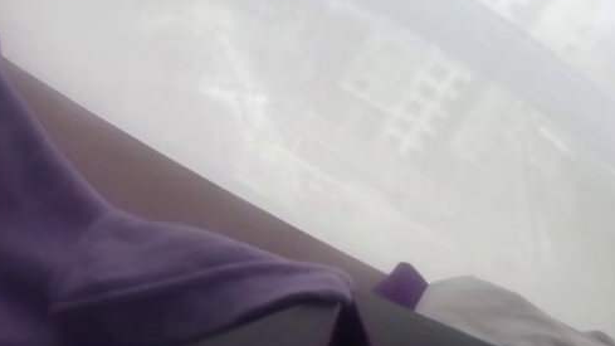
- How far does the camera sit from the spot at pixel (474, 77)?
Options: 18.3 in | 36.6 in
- 18.3 in
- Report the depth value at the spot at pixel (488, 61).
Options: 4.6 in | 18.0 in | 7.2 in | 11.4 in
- 18.0 in
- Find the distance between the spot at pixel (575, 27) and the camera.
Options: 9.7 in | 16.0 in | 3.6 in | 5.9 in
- 16.0 in
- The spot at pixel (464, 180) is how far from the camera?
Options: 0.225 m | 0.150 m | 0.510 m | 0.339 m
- 0.510 m
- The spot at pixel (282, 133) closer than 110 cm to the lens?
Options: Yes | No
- Yes
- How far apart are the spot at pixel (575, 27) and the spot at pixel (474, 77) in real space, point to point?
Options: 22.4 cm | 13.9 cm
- 13.9 cm
